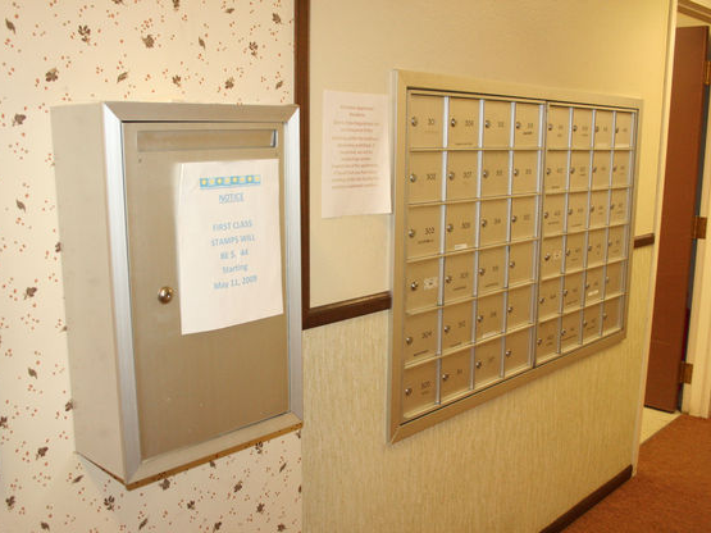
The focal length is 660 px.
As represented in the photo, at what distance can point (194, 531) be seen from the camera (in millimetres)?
1227

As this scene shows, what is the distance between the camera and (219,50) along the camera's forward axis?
1.17 metres

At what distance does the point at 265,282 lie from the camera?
1.13 meters

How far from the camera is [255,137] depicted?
1079mm

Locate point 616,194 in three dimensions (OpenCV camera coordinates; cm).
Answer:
(95, -26, 239)

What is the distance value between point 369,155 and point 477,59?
0.48 m

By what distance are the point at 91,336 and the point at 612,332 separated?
2.05m

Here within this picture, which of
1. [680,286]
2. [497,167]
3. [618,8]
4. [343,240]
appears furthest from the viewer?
[680,286]

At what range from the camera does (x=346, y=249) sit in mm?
1541

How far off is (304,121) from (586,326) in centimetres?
145

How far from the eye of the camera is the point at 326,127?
143cm

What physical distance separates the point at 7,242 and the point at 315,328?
0.70m

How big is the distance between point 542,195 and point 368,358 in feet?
2.65

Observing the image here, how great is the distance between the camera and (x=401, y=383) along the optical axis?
171cm

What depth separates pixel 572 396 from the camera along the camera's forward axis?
2.40 meters

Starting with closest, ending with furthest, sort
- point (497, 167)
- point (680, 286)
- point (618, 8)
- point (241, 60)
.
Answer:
point (241, 60) < point (497, 167) < point (618, 8) < point (680, 286)

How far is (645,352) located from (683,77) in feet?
4.72

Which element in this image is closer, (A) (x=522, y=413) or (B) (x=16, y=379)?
(B) (x=16, y=379)

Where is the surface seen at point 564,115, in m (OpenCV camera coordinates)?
(0.66, -0.47, 2.07)

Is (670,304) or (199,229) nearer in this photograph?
(199,229)

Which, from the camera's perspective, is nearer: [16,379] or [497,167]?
[16,379]

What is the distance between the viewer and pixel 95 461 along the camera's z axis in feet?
3.44

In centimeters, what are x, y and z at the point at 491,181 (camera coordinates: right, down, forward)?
(38, -24, 185)
